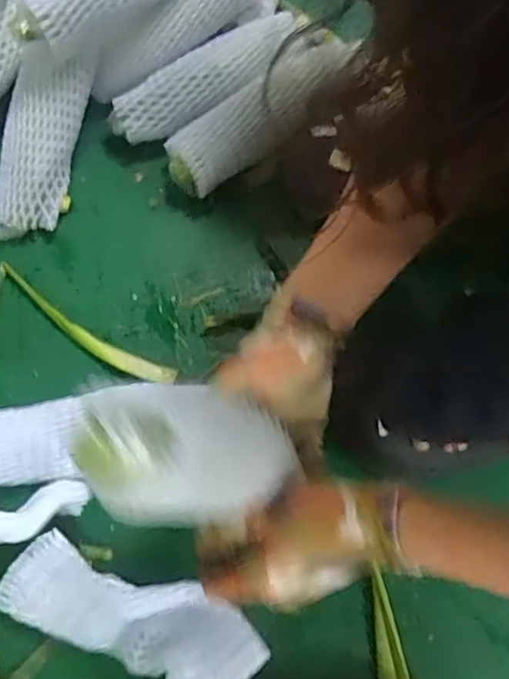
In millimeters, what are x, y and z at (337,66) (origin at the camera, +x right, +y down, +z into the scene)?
(78, -264, 563)

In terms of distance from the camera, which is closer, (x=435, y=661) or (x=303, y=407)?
(x=303, y=407)

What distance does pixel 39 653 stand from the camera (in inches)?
19.37

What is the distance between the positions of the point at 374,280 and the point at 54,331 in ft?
1.00

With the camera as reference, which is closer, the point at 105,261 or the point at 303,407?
the point at 303,407

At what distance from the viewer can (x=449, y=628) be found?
515 millimetres

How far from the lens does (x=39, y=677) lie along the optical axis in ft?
1.60

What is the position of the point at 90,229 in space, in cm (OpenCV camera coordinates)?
(-16.5, -11.3, 57.9)

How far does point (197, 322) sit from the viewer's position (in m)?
0.56

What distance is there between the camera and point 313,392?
442mm

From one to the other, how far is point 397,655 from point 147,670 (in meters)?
0.19

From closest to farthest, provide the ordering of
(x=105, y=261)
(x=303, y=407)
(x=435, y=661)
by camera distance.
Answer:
(x=303, y=407)
(x=435, y=661)
(x=105, y=261)

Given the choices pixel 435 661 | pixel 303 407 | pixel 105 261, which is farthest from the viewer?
pixel 105 261

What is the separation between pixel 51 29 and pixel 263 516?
0.43 metres

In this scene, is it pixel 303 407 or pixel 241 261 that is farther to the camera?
pixel 241 261

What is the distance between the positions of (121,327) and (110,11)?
29.3 centimetres

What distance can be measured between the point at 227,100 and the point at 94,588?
44.8 cm

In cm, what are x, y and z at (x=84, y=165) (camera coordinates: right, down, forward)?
(-17.7, -18.2, 59.3)

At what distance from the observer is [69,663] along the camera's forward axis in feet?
1.62

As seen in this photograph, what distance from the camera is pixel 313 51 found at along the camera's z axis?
57.7 centimetres

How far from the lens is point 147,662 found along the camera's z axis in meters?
0.47

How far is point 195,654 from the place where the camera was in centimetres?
46.7

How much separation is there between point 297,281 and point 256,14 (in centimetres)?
36.8
